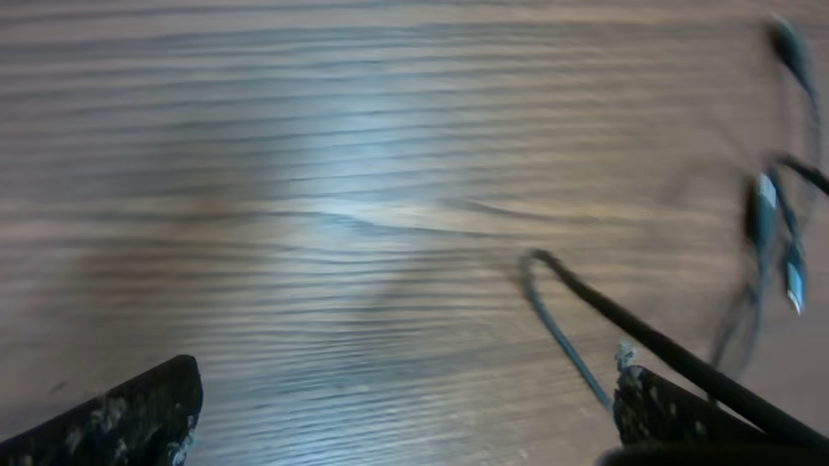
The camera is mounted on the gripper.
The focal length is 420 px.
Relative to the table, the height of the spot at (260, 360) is 0.0 centimetres.
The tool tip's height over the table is 9.4 centimetres.
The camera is 18.2 centimetres above the table.
